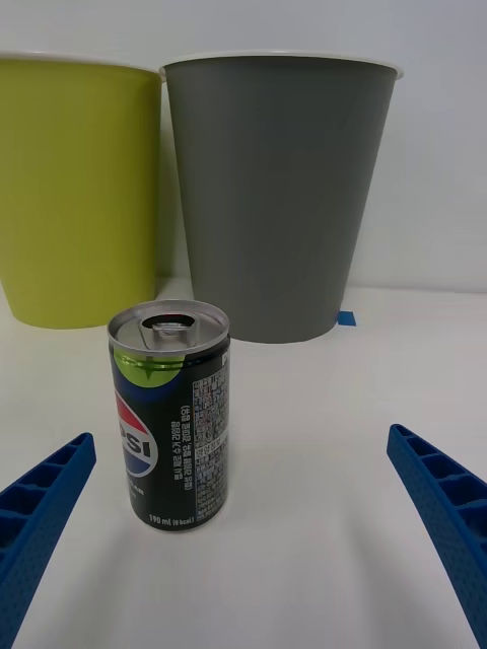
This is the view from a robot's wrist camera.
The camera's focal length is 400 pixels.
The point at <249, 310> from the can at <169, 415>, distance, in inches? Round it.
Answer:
8 in.
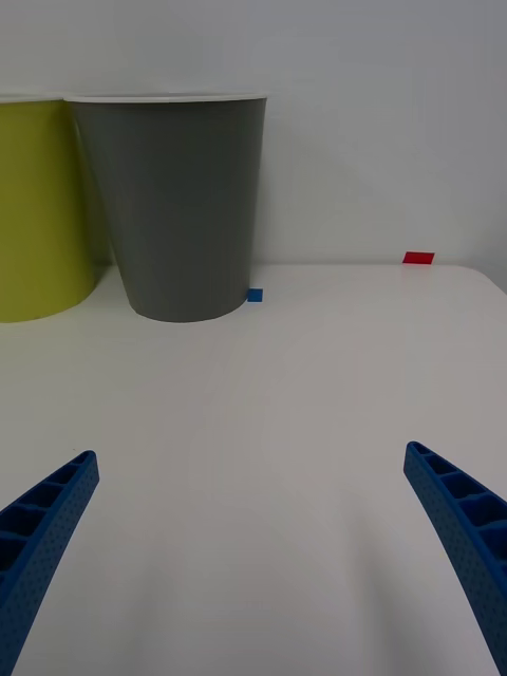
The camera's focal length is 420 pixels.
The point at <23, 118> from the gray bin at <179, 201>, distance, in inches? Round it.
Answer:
6 in.
